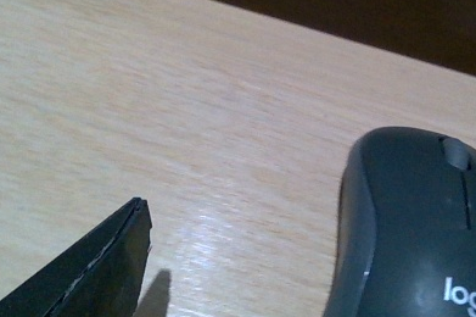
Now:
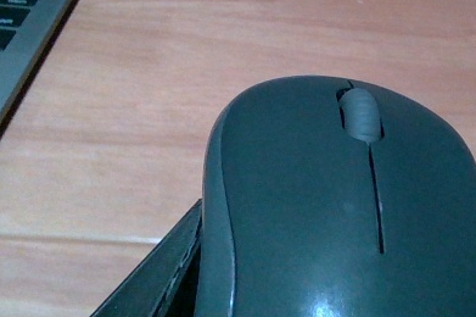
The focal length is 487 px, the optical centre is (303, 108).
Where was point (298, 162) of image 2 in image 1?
moved
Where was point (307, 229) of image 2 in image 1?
moved
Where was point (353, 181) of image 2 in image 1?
moved
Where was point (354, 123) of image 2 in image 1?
moved
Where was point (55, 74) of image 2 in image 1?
out of view
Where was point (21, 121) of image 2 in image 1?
out of view
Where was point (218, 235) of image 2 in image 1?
on the gripper
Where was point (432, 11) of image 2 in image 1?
out of view
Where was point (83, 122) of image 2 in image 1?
out of view
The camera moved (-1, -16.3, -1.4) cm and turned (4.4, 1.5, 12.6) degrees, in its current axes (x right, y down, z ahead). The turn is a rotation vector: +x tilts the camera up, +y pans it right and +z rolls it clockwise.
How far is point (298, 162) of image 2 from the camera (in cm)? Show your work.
In image 1: it moved, so can't triangulate
Depth by eye ≈ 8.5 cm
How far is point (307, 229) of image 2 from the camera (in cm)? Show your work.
In image 1: it moved, so can't triangulate
Depth by eye ≈ 7.6 cm
